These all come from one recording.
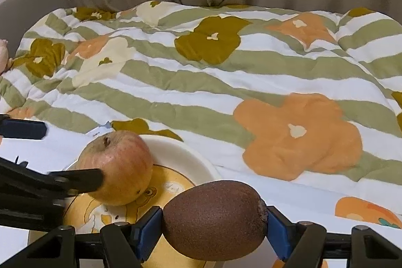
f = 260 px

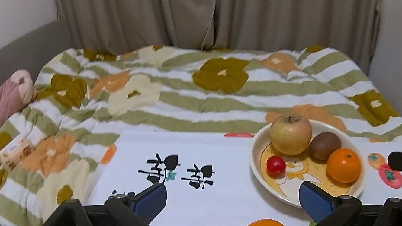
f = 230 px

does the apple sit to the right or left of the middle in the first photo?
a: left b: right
a
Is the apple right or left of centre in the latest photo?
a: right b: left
a
